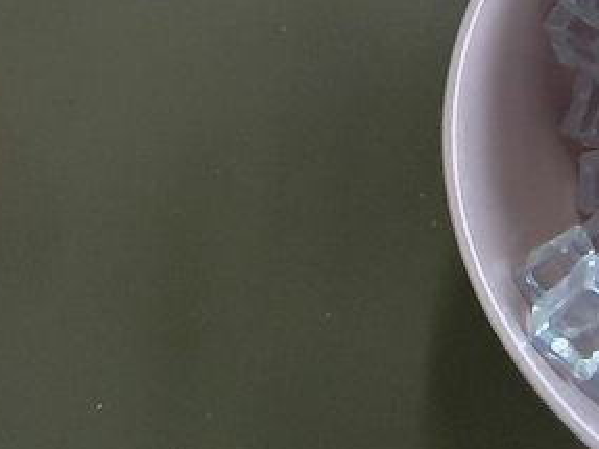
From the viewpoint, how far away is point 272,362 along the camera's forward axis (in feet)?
1.139

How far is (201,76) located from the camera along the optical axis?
36.9 centimetres

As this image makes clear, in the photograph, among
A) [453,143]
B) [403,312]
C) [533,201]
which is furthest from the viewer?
[403,312]

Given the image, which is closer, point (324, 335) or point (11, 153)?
point (324, 335)

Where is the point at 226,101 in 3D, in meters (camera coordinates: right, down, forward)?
(-0.028, -0.047, 0.366)

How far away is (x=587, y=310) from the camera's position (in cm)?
26.2

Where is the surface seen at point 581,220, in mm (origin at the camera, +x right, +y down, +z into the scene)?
(93, -1, 318)

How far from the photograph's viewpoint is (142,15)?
378 mm

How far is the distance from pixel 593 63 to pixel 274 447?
0.168 metres

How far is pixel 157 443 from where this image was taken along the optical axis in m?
0.351

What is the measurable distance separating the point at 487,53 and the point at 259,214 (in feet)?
0.406

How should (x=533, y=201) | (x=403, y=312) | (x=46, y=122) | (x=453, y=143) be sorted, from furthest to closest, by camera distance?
(x=46, y=122), (x=403, y=312), (x=533, y=201), (x=453, y=143)

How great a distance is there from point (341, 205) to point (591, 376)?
11.8cm

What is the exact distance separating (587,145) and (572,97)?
0.054ft

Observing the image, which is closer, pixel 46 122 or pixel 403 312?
pixel 403 312

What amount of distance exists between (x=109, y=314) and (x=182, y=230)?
0.040 meters

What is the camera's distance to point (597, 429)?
0.778 feet

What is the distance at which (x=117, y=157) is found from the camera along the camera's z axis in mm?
371

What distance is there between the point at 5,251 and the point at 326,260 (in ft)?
0.406

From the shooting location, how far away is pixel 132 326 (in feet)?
1.179

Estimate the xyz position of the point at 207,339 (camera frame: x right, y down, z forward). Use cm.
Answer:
(-3.3, 4.1, 35.3)

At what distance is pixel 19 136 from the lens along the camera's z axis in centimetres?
38.0
